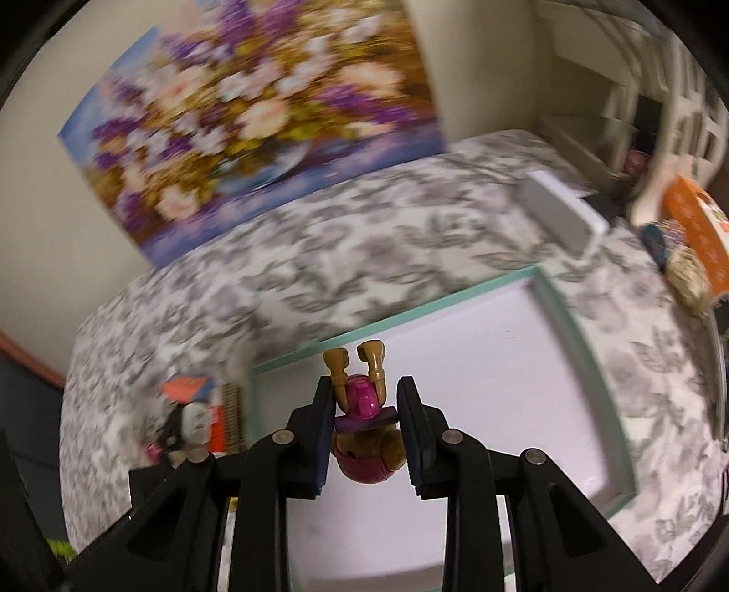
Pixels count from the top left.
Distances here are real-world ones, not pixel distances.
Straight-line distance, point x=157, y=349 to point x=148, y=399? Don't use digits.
eight centimetres
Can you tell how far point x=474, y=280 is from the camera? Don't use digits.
twenty-six centimetres
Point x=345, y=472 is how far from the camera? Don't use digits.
thirteen centimetres
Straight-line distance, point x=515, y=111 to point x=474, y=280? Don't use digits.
forty-one centimetres
